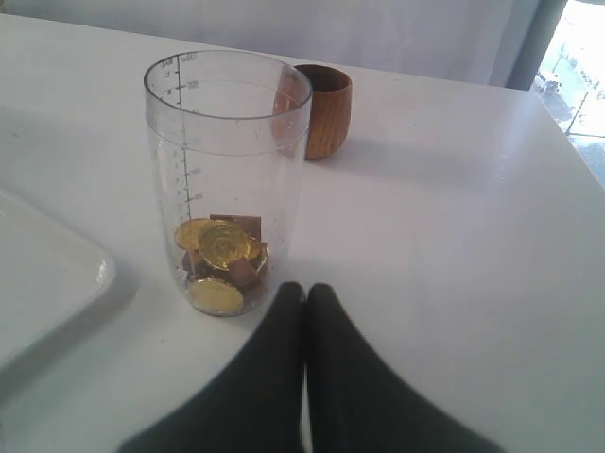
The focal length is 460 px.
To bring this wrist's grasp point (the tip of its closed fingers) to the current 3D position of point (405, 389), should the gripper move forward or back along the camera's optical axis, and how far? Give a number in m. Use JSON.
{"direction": "back", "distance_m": 0.047}

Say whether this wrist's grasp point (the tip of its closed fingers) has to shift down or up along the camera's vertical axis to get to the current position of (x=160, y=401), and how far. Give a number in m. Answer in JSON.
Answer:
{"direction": "down", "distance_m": 0.077}

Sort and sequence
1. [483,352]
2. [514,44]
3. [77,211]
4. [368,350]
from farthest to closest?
[514,44] > [77,211] > [483,352] > [368,350]

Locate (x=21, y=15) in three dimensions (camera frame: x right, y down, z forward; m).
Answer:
(-0.449, -0.307, 0.753)

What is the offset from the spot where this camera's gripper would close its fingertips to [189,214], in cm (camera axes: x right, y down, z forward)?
(-6.2, -2.9, 13.2)

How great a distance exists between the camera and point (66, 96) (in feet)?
1.77

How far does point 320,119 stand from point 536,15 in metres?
0.49

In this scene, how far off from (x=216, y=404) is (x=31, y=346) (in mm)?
263

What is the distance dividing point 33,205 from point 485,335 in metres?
0.36

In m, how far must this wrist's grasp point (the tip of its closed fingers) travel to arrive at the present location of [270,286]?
0.21

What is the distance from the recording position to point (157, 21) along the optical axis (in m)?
0.74

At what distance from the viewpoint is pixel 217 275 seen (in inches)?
11.10

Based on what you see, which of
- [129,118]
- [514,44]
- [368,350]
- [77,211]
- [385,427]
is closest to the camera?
[385,427]

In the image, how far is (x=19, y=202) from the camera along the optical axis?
0.37m

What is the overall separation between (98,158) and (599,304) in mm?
450

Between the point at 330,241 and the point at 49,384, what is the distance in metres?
0.22

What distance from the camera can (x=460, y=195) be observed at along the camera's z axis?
1.520ft

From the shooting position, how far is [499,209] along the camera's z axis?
45.1 centimetres

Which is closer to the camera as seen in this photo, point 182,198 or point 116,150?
point 182,198

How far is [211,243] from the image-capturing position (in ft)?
0.87

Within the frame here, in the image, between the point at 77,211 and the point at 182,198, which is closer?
the point at 182,198

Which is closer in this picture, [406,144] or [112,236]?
[112,236]

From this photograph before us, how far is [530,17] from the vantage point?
27.96 inches

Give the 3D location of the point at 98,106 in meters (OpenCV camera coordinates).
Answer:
(-0.229, -0.114, 0.531)

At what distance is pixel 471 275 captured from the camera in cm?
37.4

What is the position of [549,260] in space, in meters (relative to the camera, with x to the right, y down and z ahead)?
(0.211, 0.045, 0.399)

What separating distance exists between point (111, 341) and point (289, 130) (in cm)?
17.6
